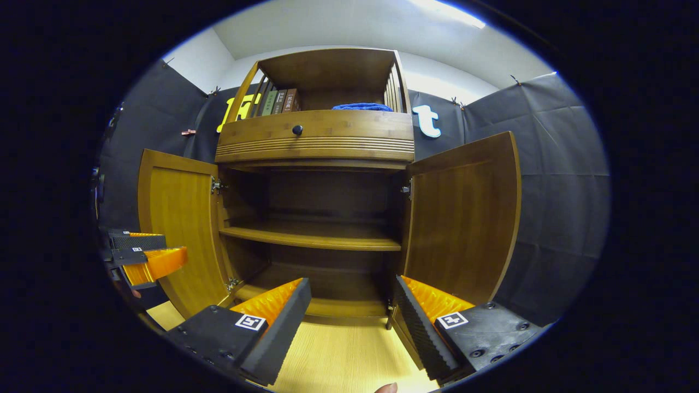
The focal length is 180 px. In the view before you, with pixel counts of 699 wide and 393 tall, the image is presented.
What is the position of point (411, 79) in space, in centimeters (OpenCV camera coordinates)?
(48.0, -108.8, 101.3)

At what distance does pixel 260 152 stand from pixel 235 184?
0.208m

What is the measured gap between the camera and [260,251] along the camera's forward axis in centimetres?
68.4

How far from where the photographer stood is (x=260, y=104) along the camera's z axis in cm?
57.9

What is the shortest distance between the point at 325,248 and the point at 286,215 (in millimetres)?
428

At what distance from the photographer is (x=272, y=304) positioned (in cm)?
9.3

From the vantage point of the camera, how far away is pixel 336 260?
78.6 cm

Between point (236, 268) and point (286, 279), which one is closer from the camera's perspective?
point (236, 268)

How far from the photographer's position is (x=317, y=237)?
0.480 meters

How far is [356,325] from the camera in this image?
18.66 inches

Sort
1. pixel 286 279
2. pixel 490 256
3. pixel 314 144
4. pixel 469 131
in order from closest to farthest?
1. pixel 490 256
2. pixel 314 144
3. pixel 286 279
4. pixel 469 131

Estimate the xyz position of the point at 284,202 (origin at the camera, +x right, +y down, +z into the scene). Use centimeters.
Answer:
(-30.6, 0.9, 76.6)

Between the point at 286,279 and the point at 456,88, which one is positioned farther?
the point at 456,88

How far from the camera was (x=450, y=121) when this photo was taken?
1.009 metres

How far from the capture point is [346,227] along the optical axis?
0.643 m

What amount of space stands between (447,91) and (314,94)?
1.118m

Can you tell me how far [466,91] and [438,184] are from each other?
5.401ft

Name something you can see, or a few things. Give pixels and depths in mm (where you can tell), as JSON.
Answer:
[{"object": "pale wood-grain floor", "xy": [339, 358]}, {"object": "blue cloth", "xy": [362, 107], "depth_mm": 476}]
